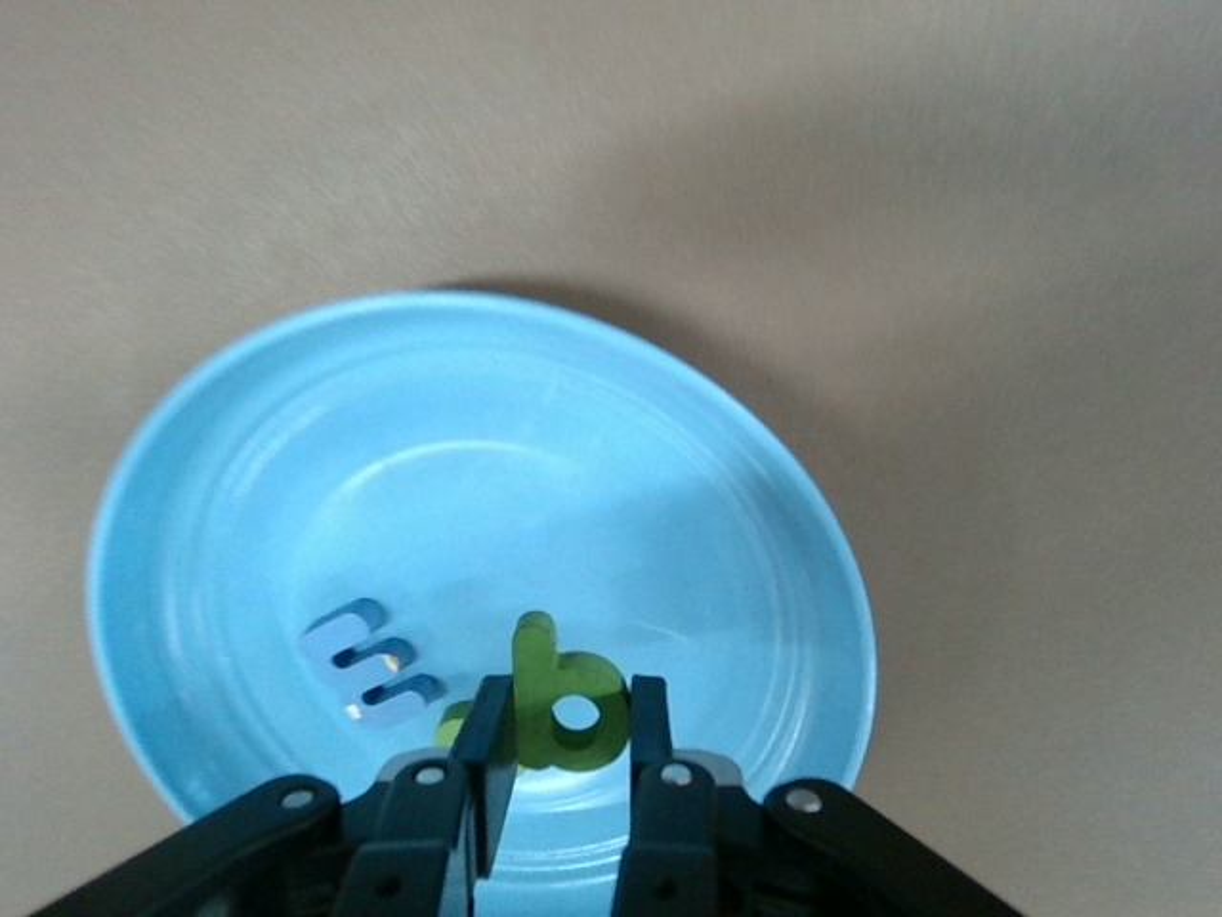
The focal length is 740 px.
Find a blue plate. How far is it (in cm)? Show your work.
Position in the image: (468, 459)
Edge pixels: (91, 564), (841, 533)
Span in pixels = √((841 - 91)² + (564 - 533)²) = 751 px
True span ≈ 18.0 cm
Depth = focal length × true span / span in pixels = 740 × 18.0 / 751 = 17.7 cm
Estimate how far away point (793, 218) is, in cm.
16.8
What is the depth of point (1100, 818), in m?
0.22
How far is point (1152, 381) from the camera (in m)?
0.17
